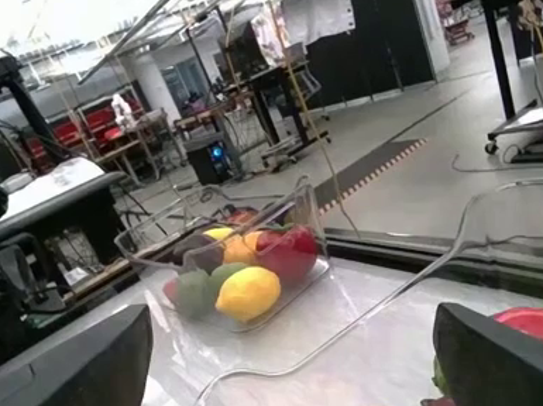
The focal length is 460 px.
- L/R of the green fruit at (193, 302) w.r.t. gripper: left
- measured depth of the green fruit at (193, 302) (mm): 540
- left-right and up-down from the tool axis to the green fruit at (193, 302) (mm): left 76 / down 192
